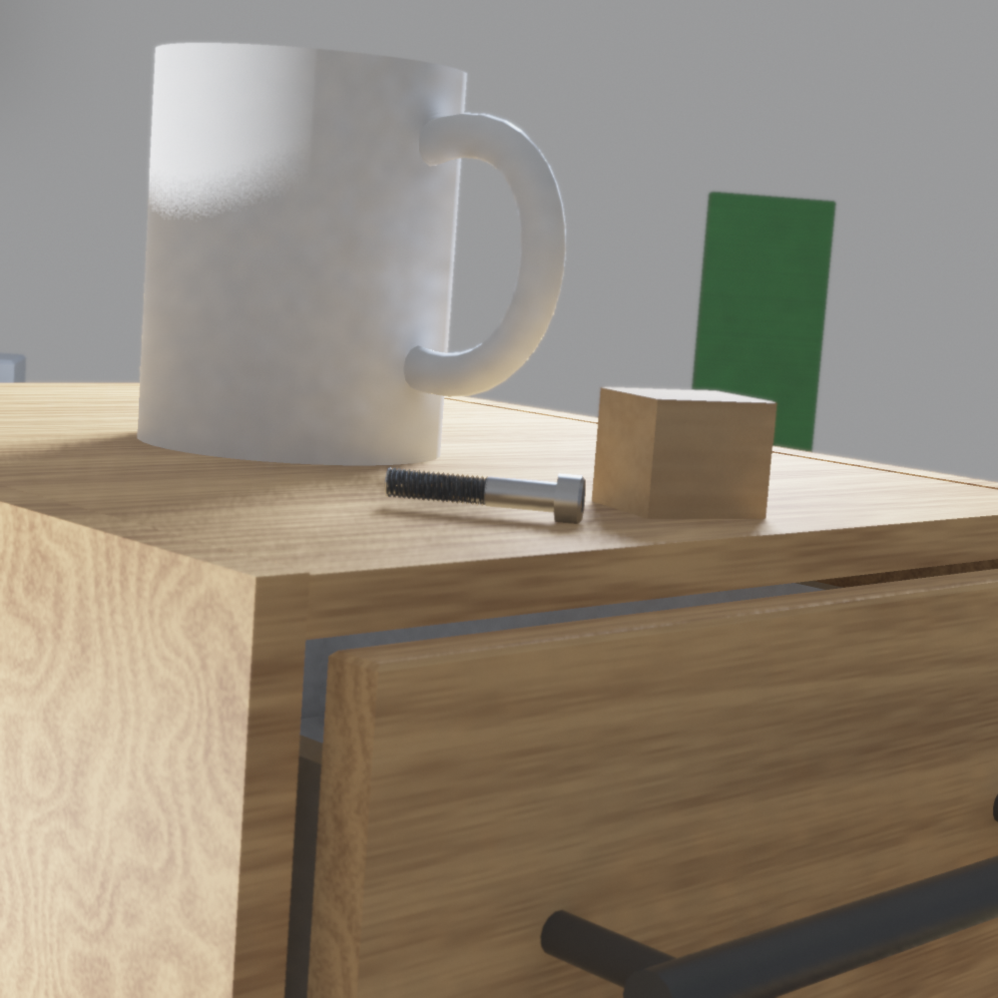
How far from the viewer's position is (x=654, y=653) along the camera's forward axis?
0.33 meters

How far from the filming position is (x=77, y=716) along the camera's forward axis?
0.32 meters

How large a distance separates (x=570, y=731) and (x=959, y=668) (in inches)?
4.69

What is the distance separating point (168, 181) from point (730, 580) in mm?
162

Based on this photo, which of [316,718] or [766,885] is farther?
[316,718]

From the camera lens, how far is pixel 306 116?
414 mm

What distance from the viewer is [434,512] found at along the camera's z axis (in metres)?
0.36

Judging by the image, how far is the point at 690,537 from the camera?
14.07 inches

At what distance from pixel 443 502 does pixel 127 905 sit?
108 millimetres

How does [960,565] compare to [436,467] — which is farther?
[960,565]

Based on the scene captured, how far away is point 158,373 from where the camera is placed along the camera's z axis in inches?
17.14

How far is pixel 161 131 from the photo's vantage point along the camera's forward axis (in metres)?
0.43

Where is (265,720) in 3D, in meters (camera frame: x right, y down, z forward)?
(-0.035, 0.034, 0.288)

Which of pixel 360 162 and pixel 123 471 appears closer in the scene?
pixel 123 471

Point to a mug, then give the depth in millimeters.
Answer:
(322,253), 419 millimeters

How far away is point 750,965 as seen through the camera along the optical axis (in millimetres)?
306

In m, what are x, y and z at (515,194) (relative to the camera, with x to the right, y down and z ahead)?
(0.004, -0.067, 0.414)

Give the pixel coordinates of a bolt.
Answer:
[493,491]

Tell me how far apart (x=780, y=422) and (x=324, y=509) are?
3.54 metres
